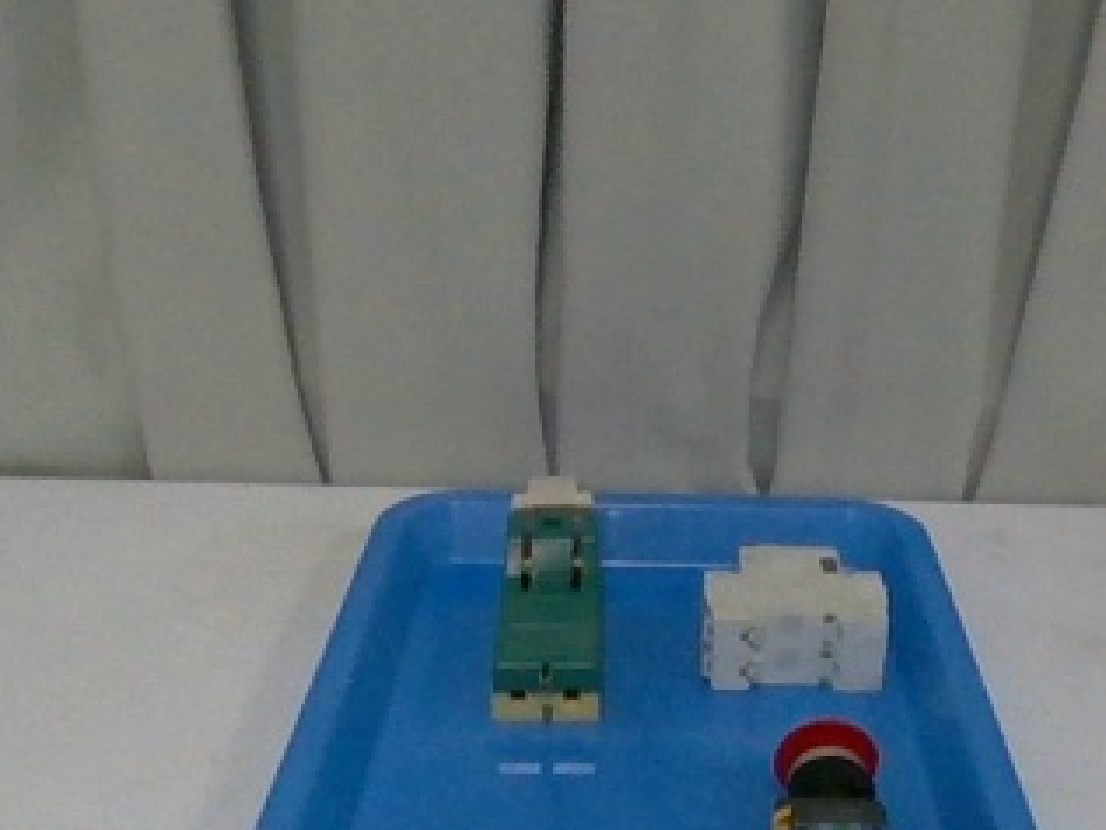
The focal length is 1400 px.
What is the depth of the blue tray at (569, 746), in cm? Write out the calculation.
Actual span ≈ 26.3 cm
Opposite edges: (291, 743), (1005, 753)
Span in pixels = √((1005 - 291)² + (753 - 743)²) = 714 px
Distance from the camera = focal length × actual span / span in pixels = 1400 × 26.3 / 714 = 51.6 cm
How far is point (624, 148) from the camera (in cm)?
64.5
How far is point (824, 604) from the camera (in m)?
0.59
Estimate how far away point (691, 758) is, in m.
0.56
